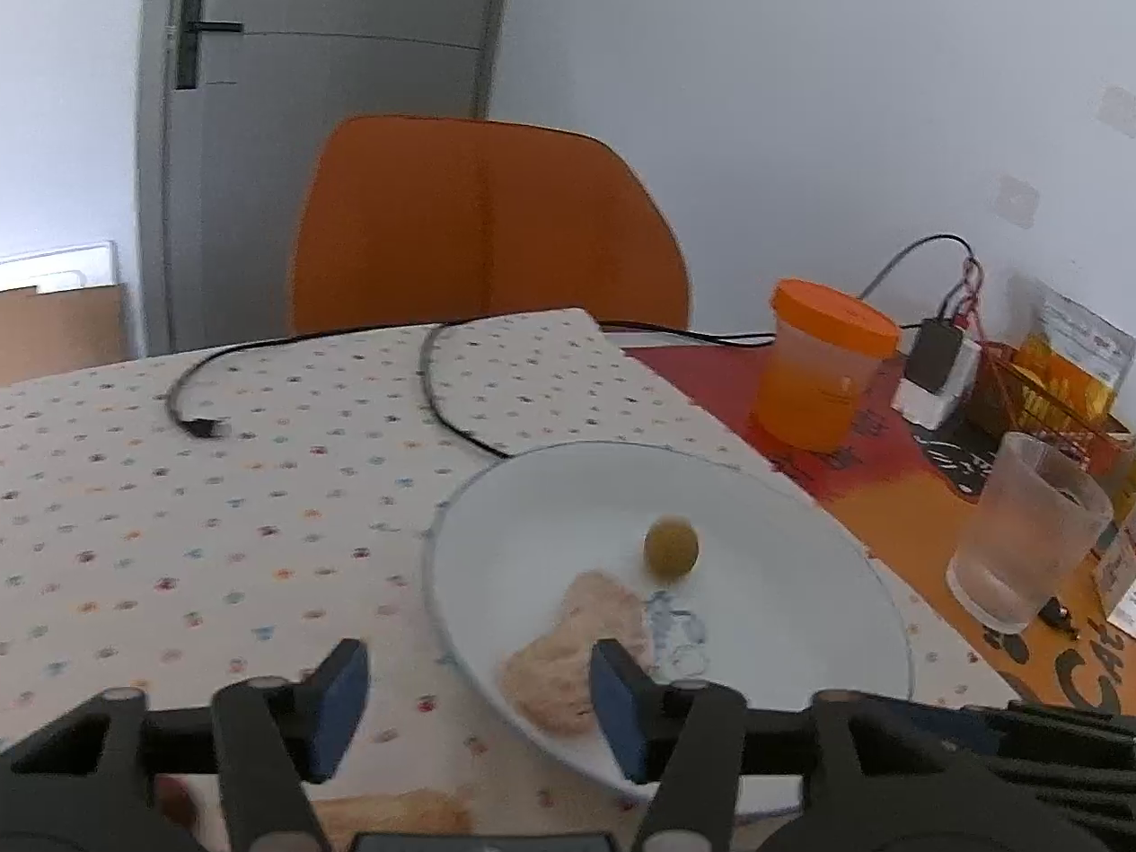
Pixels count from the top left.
1. If you crop this photo from the bottom edge upward, is the small yellow-green round fruit at (672, 549) the last of the two to be cut away, compared with the orange-lidded jar?
no
2. Suppose a lens blur is added that grows stronger with distance from the camera. Which of the orange-lidded jar or the small yellow-green round fruit at (672, 549) would be more blurred?
the orange-lidded jar
